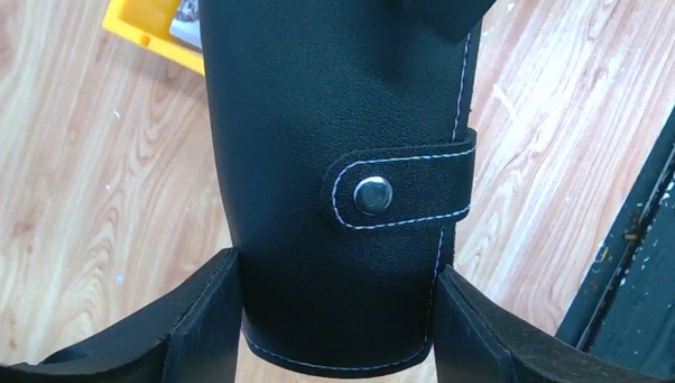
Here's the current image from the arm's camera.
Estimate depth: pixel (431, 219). The depth is 12.0 centimetres.
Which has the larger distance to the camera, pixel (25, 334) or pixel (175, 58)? pixel (25, 334)
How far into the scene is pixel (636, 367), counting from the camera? 36.1 centimetres, roughly.
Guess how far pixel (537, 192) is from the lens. 36.7 centimetres.
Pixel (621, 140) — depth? Estimated at 35.4 centimetres.
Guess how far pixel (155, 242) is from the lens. About 42.7 centimetres from the camera.
